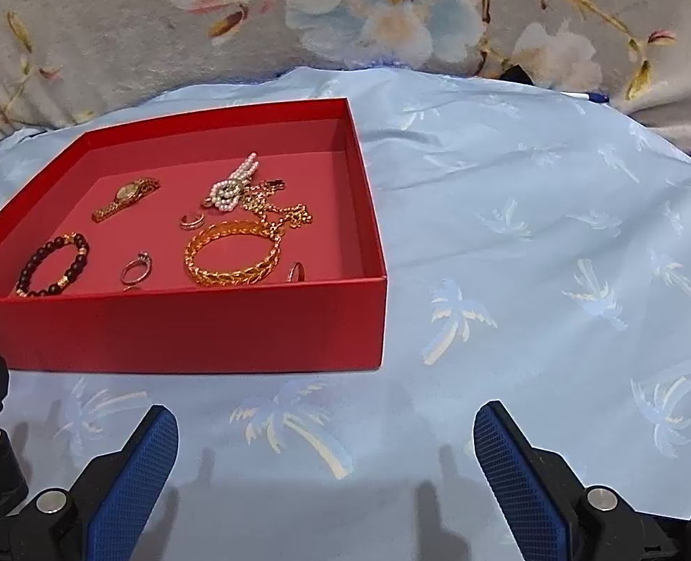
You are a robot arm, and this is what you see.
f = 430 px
- How much further from the camera does the spot at pixel (212, 146) appear to be than the spot at pixel (122, 226)?
A. 197 mm
B. 341 mm
C. 65 mm
D. 113 mm
- C. 65 mm
- I want to know how far the spot at pixel (650, 281) is from the camera.
A. 228 mm
B. 1052 mm
C. 490 mm
- A. 228 mm
- Checking: how far is the spot at pixel (491, 528) from the spot at pixel (193, 545)?
A. 304 mm
B. 177 mm
C. 103 mm
D. 524 mm
- C. 103 mm
- If I'm looking through this camera, how far away is the spot at pixel (523, 173)?
A. 318 mm
B. 790 mm
C. 501 mm
- A. 318 mm
- The spot at pixel (193, 545) — depth?
A. 83 mm
B. 122 mm
- B. 122 mm
- Need to know the nearer one: the spot at pixel (491, 528) or the spot at pixel (372, 44).
A. the spot at pixel (491, 528)
B. the spot at pixel (372, 44)
- A. the spot at pixel (491, 528)
- How far is the spot at pixel (372, 44) to the spot at pixel (122, 226)?
A. 348 mm
B. 166 mm
- A. 348 mm
- Judging from the image, how far is the spot at pixel (212, 146) from the spot at pixel (650, 281)?
A. 351 mm
B. 664 mm
- A. 351 mm
